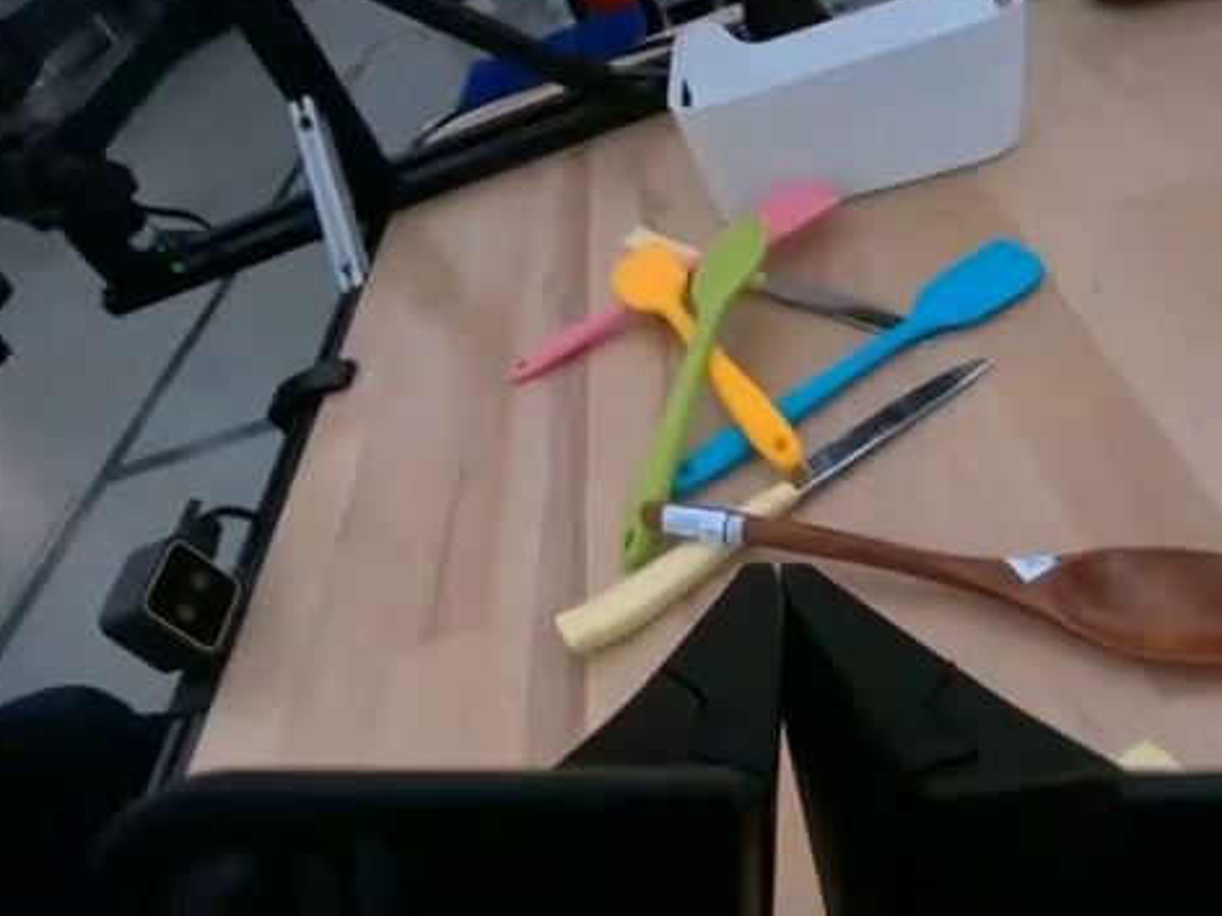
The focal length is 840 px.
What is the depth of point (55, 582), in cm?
219.3
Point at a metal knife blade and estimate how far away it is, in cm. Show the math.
Position in the image: (880, 426)
Edges: (810, 474), (984, 360)
Size in the image = √((984 − 810)² + (474 − 360)²) = 208 px
Physical size ≈ 9.4 cm
Distance = focal length × physical size / size in the image = 840 × 9.4 / 208 = 38.0 cm
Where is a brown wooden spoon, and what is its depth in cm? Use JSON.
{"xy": [1174, 605], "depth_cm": 25.4}
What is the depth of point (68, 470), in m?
2.606
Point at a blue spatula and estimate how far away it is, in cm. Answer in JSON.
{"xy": [994, 276], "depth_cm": 40.1}
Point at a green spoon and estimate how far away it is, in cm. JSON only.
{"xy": [730, 263], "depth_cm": 42.0}
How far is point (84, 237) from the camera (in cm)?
72.4
